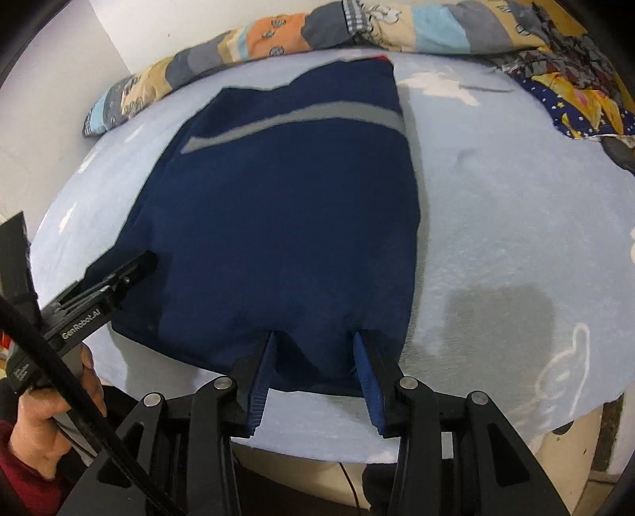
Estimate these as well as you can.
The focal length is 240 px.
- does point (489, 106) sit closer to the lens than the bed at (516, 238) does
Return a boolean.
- false
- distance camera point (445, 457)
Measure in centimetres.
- 9.8 cm from the camera.
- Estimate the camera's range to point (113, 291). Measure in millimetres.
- I'd estimate 127 mm.
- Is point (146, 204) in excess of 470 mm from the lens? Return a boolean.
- false
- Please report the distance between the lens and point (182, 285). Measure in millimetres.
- It's roughly 152 mm from the lens.
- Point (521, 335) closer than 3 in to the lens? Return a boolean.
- false
